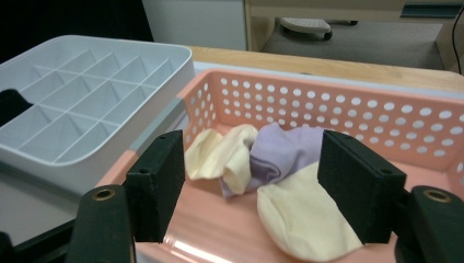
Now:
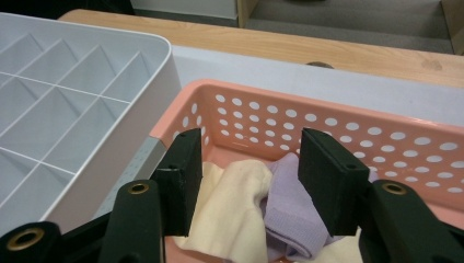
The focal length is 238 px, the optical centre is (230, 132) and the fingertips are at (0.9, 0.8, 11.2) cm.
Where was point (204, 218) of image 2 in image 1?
[209, 159]
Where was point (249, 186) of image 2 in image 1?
[241, 135]
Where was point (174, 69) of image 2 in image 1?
[192, 68]
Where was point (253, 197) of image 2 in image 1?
[243, 140]
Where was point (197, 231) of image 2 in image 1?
[204, 166]
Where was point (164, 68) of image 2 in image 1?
[186, 64]
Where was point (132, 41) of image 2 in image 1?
[164, 51]
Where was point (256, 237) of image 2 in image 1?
[242, 156]
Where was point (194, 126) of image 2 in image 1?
[205, 100]
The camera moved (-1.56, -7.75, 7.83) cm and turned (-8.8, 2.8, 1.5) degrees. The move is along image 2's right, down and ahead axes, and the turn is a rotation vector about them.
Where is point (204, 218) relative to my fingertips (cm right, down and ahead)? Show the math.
In image 1: (209, 159)
Lens distortion: small
Corrected for the turn = (209, 159) rotated by (8.8, -2.8, -1.5) degrees = (198, 123)
Disparity in y = 123 - 218 = -95 px
Pixels from centre = 123 - 132 = -9 px
Depth = (focal length * move down - pixels from centre * move ahead) / disparity = (238 * (-7.75) - (-9) * 7.83) / (-95) = (-1844.5 - (-70.47)) / (-95) = -1774.03 / (-95) = 18.7 cm
Right of the camera = (x - centre x) * depth / focal length = (204 - 230) * 18.7 / 238 = -2.0 cm
Down from the camera = (y - centre y) * depth / focal length = (218 - 132) * 18.7 / 238 = 6.8 cm
Offset = (right, down, depth) - fingertips = (-2.0, 6.8, 18.7) - (0.9, 0.8, 11.2) = (-2.9, 6.0, 7.5) cm
Would closing now pinch that exact spot? no
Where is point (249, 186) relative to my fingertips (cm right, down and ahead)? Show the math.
In image 1: (241, 135)
Lens distortion: small
Corrected for the turn = (241, 135) rotated by (8.8, -2.8, -1.5) degrees = (229, 98)
Disparity in y = 98 - 186 = -88 px
Pixels from centre = 98 - 132 = -34 px
Depth = (focal length * move down - pixels from centre * move ahead) / disparity = (238 * (-7.75) - (-34) * 7.83) / (-88) = (-1844.5 - (-266.22)) / (-88) = -1578.28 / (-88) = 17.9 cm
Right of the camera = (x - centre x) * depth / focal length = (249 - 230) * 17.9 / 238 = 1.4 cm
Down from the camera = (y - centre y) * depth / focal length = (186 - 132) * 17.9 / 238 = 4.1 cm
Offset = (right, down, depth) - fingertips = (1.4, 4.1, 17.9) - (0.9, 0.8, 11.2) = (0.5, 3.3, 6.7) cm
Would closing now pinch that exact spot? no
